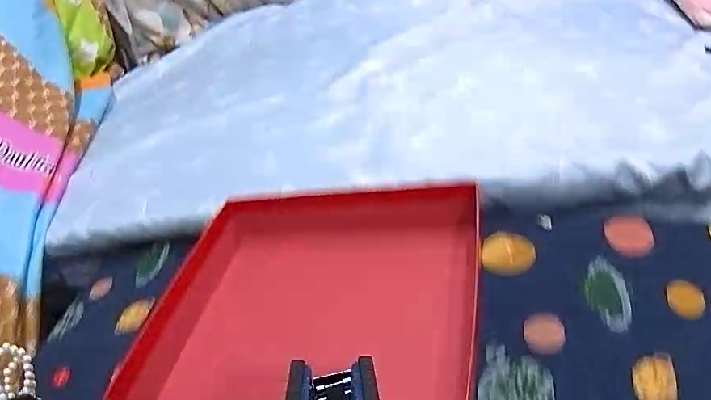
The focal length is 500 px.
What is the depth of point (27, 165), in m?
0.624
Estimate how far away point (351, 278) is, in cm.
42.2
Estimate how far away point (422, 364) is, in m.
0.337
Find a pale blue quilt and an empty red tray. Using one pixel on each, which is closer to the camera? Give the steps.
Pale blue quilt: pixel (451, 98), depth ≈ 57.0 cm
Empty red tray: pixel (329, 293), depth ≈ 41.5 cm
Compare the depths: 41.5 < 57.0
Answer: empty red tray
